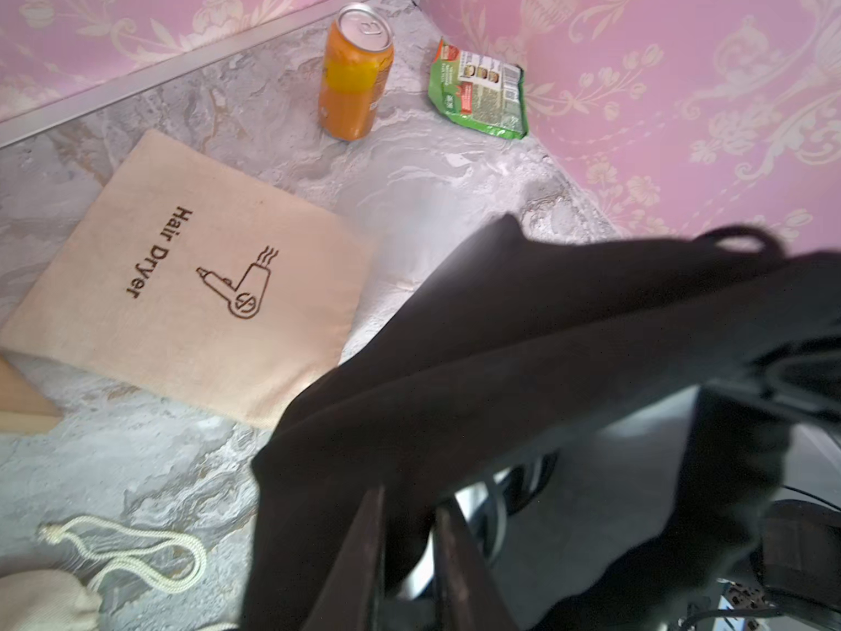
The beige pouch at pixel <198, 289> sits 334 millimetres from the camera.
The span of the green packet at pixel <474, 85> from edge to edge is 139 millimetres.
